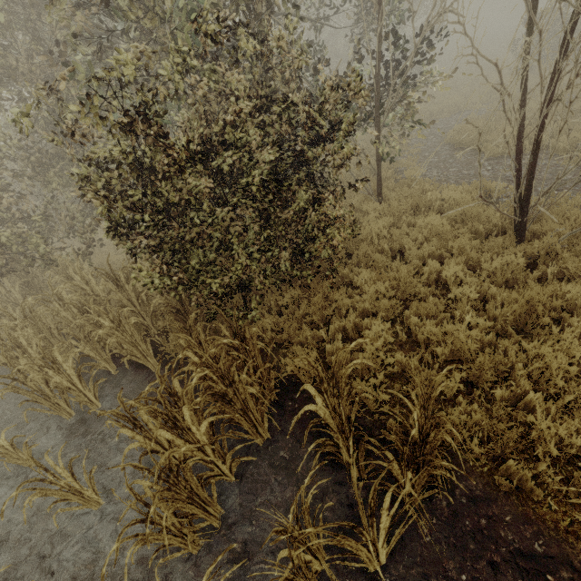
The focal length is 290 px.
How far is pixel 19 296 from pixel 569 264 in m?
11.6

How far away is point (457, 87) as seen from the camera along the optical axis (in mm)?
21281

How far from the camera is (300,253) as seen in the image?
5270mm

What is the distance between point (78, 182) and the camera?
12.7 feet

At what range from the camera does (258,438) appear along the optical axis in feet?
12.7

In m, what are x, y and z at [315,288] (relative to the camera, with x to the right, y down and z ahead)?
(0.50, -0.05, 5.76)

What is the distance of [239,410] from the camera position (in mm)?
3457

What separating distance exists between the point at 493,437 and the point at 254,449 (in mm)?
2871

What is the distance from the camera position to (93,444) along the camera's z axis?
184 inches

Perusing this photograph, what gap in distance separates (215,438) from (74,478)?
7.10 ft

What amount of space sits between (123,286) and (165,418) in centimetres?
440

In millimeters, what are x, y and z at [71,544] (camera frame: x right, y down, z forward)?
(-2724, 3153, 3609)

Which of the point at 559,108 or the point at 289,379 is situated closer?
the point at 289,379

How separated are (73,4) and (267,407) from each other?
23.2 ft

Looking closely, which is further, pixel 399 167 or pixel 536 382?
pixel 399 167

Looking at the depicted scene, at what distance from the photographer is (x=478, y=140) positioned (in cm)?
373

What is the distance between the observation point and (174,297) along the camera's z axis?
507cm

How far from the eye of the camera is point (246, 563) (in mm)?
3043

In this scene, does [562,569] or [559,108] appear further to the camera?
[559,108]

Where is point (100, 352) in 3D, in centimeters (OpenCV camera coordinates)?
(-369, 120, 563)

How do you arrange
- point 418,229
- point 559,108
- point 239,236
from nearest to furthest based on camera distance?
point 239,236 < point 418,229 < point 559,108

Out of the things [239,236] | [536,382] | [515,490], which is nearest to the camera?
[515,490]

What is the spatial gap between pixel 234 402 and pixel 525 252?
5.86 m
